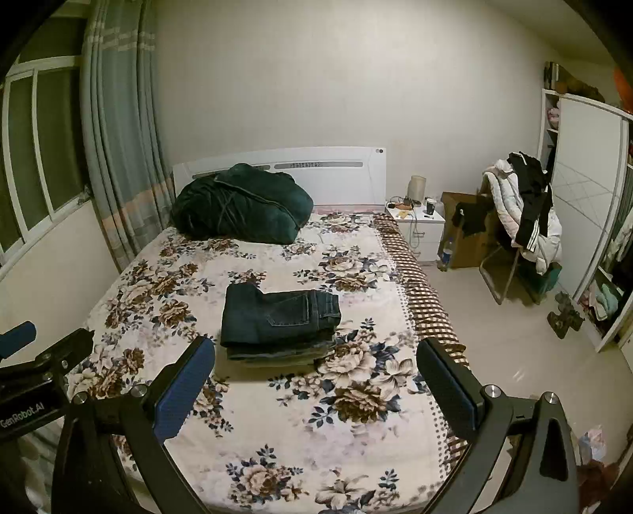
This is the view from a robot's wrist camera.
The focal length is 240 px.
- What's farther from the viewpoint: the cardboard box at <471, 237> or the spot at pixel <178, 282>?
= cardboard box at <471, 237>
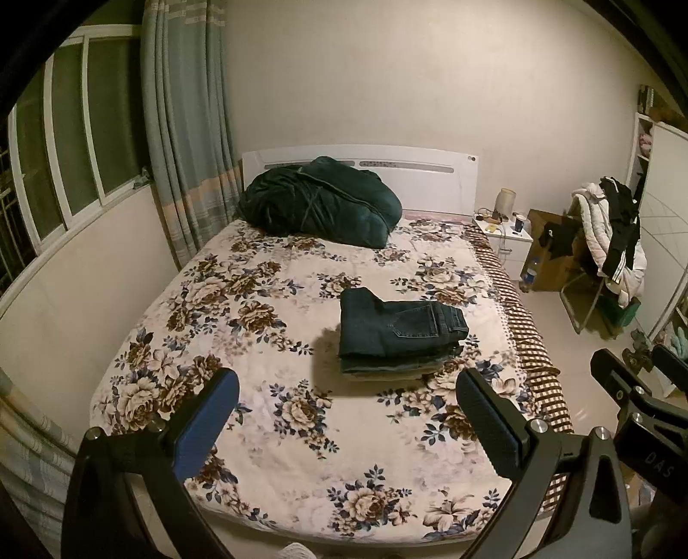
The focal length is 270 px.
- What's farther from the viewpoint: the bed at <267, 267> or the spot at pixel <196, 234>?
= spot at pixel <196, 234>
